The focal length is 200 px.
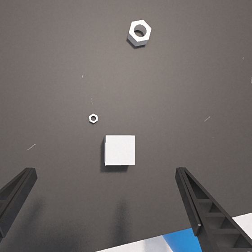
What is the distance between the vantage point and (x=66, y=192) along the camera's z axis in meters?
0.236

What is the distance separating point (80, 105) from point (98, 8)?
129 millimetres

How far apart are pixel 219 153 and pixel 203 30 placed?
17.3cm

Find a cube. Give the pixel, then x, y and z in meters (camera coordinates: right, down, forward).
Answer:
(119, 150), at (-0.007, 0.026, 0.216)

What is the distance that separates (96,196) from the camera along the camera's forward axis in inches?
9.47

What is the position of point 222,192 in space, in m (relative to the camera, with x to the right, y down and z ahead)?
(0.130, 0.090, 0.265)

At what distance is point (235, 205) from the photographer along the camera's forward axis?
267 mm

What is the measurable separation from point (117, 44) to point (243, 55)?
0.596ft

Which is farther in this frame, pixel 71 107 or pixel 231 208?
pixel 231 208

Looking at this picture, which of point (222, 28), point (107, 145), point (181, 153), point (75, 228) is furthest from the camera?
point (222, 28)

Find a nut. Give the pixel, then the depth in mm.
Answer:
(93, 115), 241 mm

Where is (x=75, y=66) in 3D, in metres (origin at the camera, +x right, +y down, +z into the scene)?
(-0.064, -0.074, 0.246)

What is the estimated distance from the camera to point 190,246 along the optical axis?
461 mm

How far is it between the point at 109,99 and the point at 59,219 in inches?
6.16

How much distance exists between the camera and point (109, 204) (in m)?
0.242

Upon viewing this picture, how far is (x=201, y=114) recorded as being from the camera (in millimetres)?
268

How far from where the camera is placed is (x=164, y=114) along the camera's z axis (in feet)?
0.853

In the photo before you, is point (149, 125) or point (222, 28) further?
point (222, 28)

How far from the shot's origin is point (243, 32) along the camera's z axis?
28.5 centimetres
